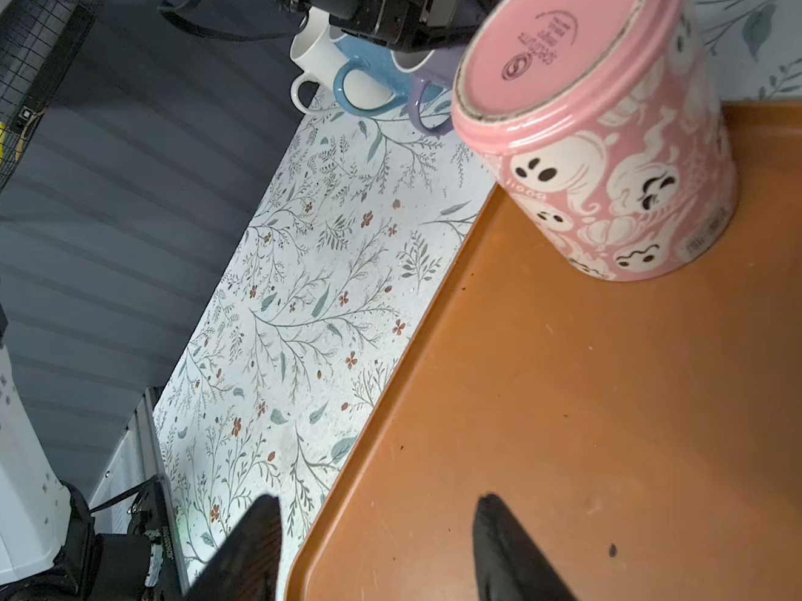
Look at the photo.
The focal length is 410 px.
Operator: State the distance between the gripper fingertips and the pink mug. (in centimetres) A rough figure will do. Don't use digits.
Robot: Thirteen centimetres.
Operator: Can you confirm the orange plastic tray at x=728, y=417 lies to the right of the end effector?
Robot: Yes.
Operator: What's the remaining forward stroke to the orange plastic tray? (in centimetres) A rough figure will do. Don't use digits.
Robot: Six centimetres.
